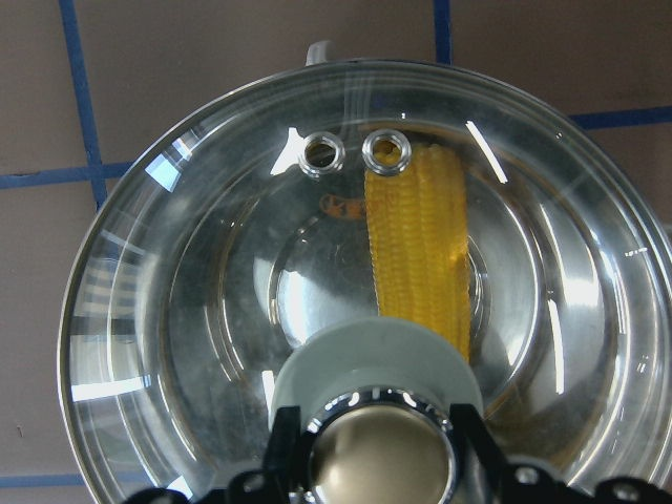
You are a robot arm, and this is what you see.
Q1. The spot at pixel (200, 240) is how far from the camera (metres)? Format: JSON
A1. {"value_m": 0.221}

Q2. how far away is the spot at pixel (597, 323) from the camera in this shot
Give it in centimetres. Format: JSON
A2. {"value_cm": 21.6}

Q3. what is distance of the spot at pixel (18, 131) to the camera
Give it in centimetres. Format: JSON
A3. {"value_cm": 33.1}

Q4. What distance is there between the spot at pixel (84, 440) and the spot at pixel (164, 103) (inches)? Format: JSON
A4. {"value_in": 8.5}

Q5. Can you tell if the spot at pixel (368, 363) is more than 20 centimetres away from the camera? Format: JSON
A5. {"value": false}

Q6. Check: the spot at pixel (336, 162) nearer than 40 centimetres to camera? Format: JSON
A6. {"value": true}

